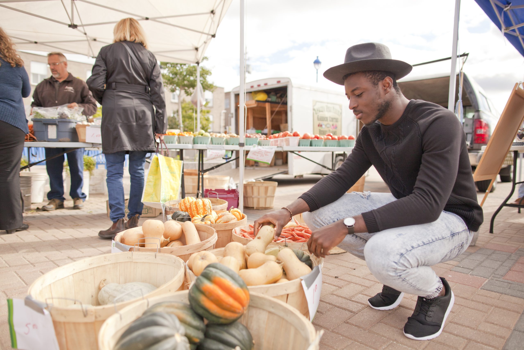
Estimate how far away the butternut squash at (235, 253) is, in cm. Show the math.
Edge pixels: (240, 242), (240, 269)
Physical size ≈ 16.9 cm
Apparent size = 269 - 242 = 27 px
Focal length ≈ 330 px
Depth = focal length × physical size / apparent size = 330 × 16.9 / 27 = 206.6 cm
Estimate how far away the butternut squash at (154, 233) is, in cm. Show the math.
Edge pixels: (153, 219), (153, 248)
Physical size ≈ 21.2 cm
Apparent size = 248 - 219 = 29 px
Depth = focal length × physical size / apparent size = 330 × 21.2 / 29 = 241.2 cm
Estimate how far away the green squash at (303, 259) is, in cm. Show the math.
Edge pixels: (291, 249), (312, 265)
Physical size ≈ 16.3 cm
Apparent size = √((312 - 291)² + (265 - 249)²) = 26 px
Depth = focal length × physical size / apparent size = 330 × 16.3 / 26 = 206.9 cm
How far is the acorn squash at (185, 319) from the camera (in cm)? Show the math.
Edge pixels: (153, 305), (204, 336)
Physical size ≈ 24.3 cm
Apparent size = √((204 - 153)² + (336 - 305)²) = 60 px
Depth = focal length × physical size / apparent size = 330 × 24.3 / 60 = 133.7 cm
